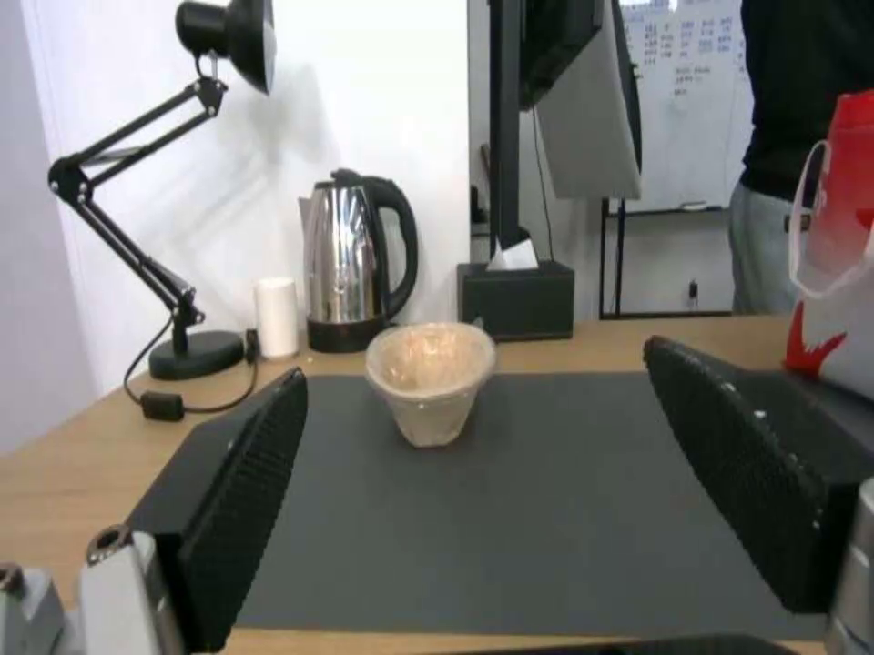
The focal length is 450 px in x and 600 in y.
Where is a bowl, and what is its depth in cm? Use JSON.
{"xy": [429, 369], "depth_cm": 57.5}
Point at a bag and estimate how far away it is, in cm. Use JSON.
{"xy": [829, 347], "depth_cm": 55.5}
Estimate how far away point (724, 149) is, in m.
2.58
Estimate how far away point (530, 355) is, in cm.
73.0
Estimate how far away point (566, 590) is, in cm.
29.5
